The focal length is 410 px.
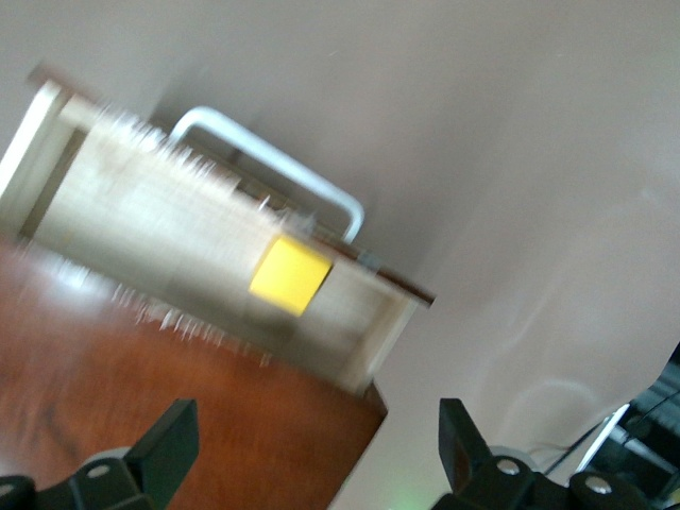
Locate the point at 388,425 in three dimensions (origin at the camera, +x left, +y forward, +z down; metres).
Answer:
(-0.063, 0.578, 0.234)

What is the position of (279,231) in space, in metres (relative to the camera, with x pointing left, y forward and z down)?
(0.051, 0.333, -0.023)

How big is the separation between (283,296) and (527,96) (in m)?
0.41

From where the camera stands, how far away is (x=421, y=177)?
1.684 feet

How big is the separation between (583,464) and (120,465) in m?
0.78

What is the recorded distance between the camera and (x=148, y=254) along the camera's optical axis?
1.152 ft

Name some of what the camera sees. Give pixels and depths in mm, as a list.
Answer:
- handle (276, 160): 476 mm
- block (289, 274): 341 mm

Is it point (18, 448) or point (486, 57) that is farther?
point (486, 57)

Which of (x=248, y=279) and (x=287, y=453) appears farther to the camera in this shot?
(x=248, y=279)

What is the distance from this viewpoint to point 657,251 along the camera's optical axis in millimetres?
604

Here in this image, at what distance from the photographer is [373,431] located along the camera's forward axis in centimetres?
33.4

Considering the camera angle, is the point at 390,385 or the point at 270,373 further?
the point at 390,385

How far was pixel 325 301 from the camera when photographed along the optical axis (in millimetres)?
390

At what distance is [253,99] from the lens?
0.46m

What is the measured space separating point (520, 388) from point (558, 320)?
0.12 m

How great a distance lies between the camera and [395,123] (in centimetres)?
49.3

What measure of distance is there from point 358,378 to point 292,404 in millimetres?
69

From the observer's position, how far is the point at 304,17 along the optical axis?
448 mm
